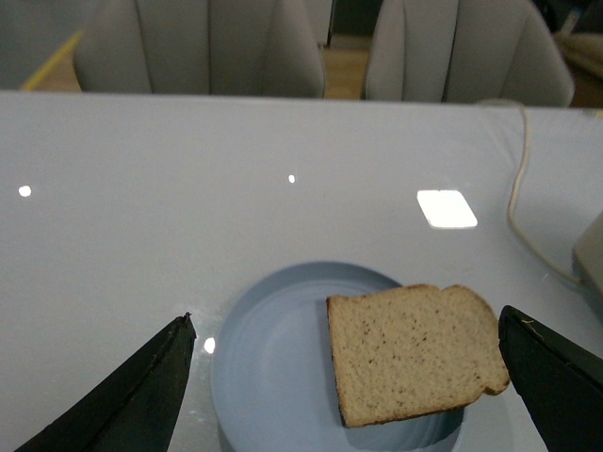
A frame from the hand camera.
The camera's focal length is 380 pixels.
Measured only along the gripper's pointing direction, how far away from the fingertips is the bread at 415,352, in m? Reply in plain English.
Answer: Projected onto the approach axis, the distance from the fingertips to the bread at 415,352 comes to 0.126 m.
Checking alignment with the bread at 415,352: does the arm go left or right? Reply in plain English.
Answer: For alignment with the bread at 415,352, the direction of travel is right.
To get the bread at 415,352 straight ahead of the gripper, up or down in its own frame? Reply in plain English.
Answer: In gripper coordinates, pointing straight at the bread at 415,352 requires the gripper to move down.
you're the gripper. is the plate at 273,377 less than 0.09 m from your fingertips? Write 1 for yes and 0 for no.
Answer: 0
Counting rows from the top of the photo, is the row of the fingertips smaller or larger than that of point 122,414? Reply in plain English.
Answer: The row number is smaller for the fingertips.
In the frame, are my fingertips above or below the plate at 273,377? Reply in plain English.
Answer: In the frame, the fingertips are above the plate at 273,377.
